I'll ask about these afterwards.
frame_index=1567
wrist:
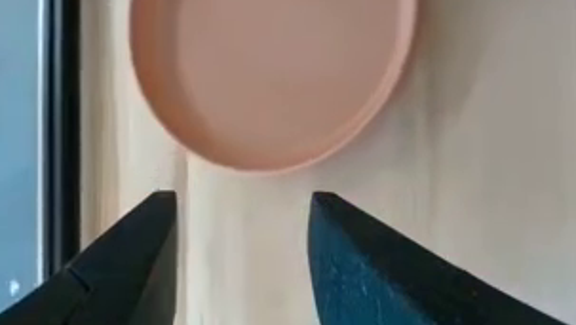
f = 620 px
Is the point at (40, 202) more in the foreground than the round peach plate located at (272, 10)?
no

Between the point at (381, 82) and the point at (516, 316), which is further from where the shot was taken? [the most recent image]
point at (381, 82)

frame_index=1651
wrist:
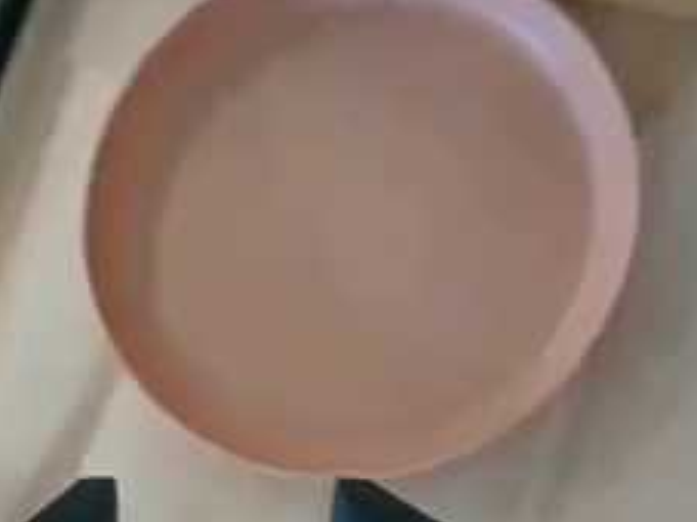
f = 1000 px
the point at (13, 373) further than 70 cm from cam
no

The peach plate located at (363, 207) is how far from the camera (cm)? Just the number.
36.4

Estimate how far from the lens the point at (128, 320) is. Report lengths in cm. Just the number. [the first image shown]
6.2

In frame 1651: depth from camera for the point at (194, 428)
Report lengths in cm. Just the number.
33.4

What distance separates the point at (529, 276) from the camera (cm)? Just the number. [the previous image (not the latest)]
32.8

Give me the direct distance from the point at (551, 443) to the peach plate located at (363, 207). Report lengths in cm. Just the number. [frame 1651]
10.2

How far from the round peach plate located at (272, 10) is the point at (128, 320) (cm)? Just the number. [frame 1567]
33.1

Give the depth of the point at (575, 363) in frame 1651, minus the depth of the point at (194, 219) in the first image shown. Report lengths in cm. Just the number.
-7.1

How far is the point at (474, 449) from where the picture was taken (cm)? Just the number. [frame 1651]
33.2

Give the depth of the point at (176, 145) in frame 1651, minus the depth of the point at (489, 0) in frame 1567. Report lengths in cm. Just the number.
5.0

